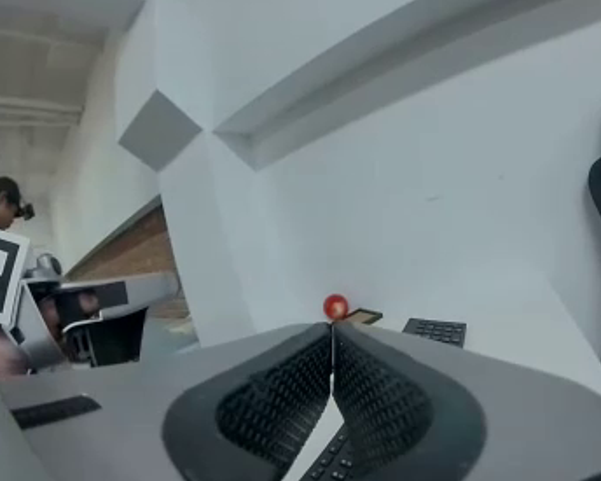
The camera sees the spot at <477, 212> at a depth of 594 mm.
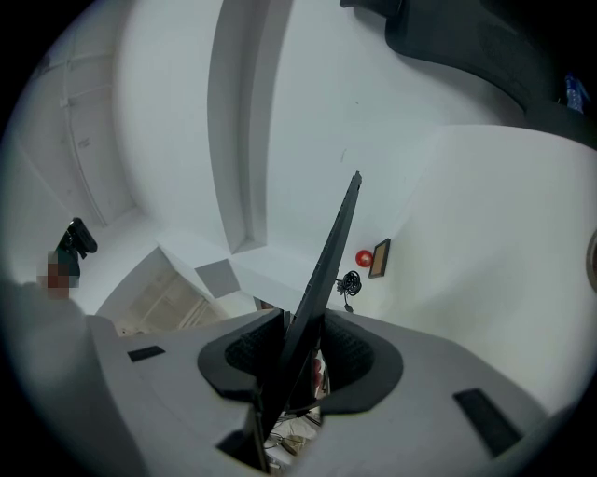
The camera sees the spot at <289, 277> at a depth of 761 mm.
